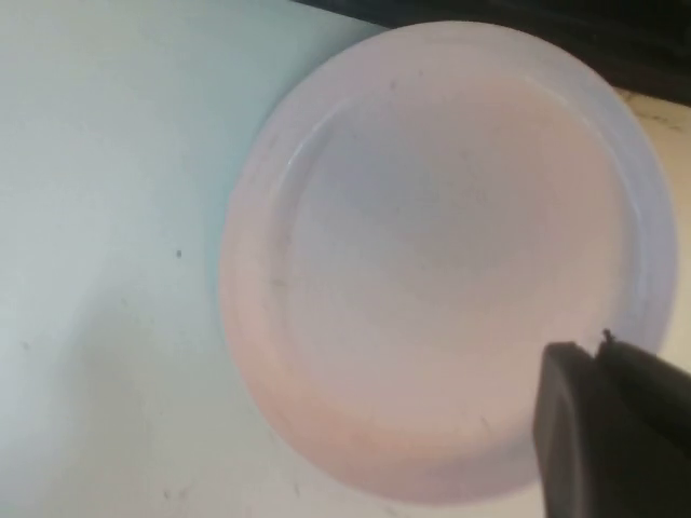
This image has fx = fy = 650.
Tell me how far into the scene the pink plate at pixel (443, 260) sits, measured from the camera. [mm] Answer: 271 millimeters
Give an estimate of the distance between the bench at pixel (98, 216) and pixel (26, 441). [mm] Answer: 147 millimeters
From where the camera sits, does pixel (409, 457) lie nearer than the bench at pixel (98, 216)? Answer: Yes
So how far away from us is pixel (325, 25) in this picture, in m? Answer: 0.307 meters
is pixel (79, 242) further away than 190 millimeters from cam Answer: Yes
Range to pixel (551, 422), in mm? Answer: 108 millimeters
